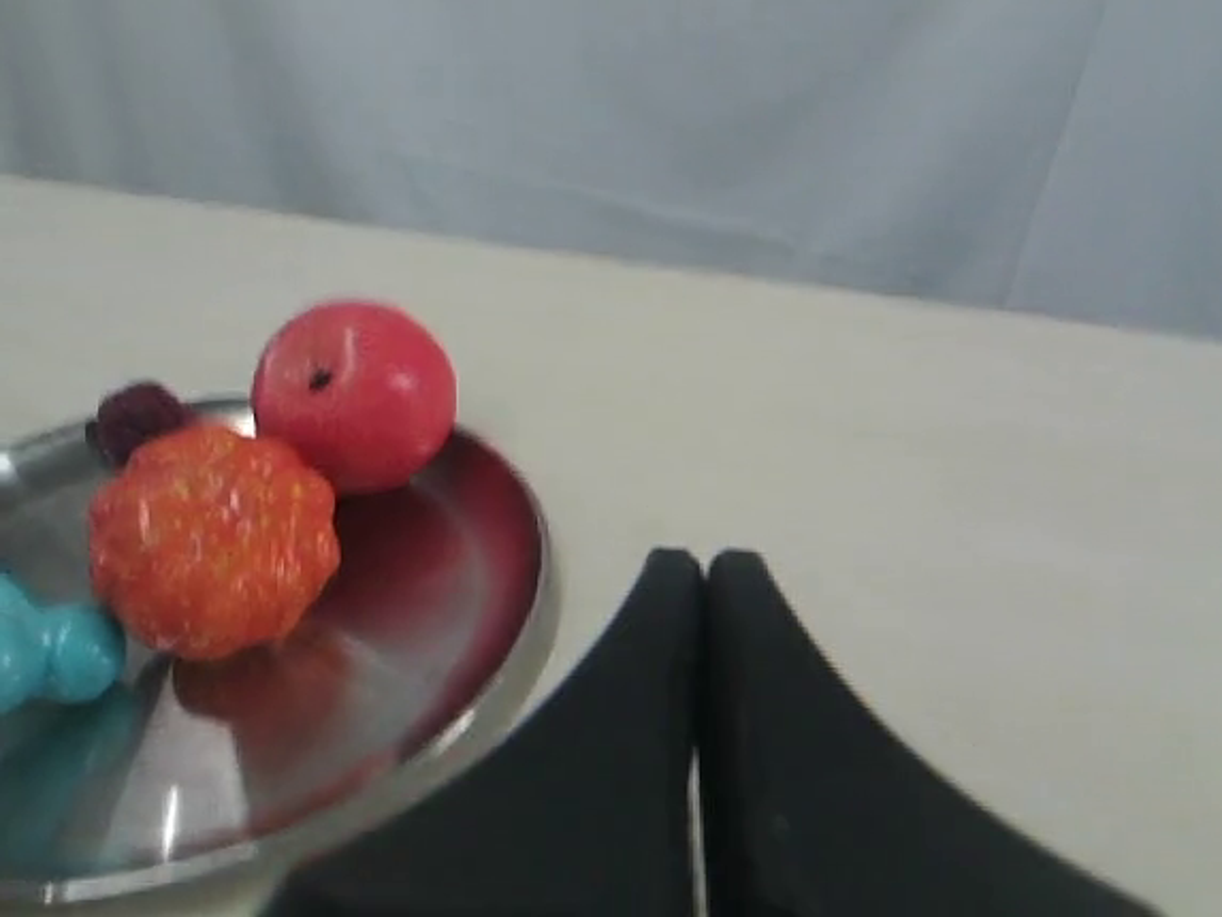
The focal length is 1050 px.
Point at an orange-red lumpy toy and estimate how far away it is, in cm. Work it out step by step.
Pixel: (216, 549)
Edges: (128, 463), (297, 623)
Apparent span = sqrt((297 - 128)^2 + (623 - 463)^2) = 233 px
True span ≈ 8.4 cm
Depth = focal length * true span / apparent span = 1050 * 8.4 / 233 = 37.9 cm
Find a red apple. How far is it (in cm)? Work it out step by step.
Pixel: (352, 384)
Edges: (277, 330), (437, 451)
Apparent span = sqrt((437 - 277)^2 + (451 - 330)^2) = 201 px
True span ≈ 8.6 cm
Depth = focal length * true span / apparent span = 1050 * 8.6 / 201 = 44.9 cm
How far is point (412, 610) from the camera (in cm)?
41.5
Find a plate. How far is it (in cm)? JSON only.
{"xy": [263, 755], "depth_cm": 35.3}
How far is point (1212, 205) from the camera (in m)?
0.914
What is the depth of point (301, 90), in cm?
99.8
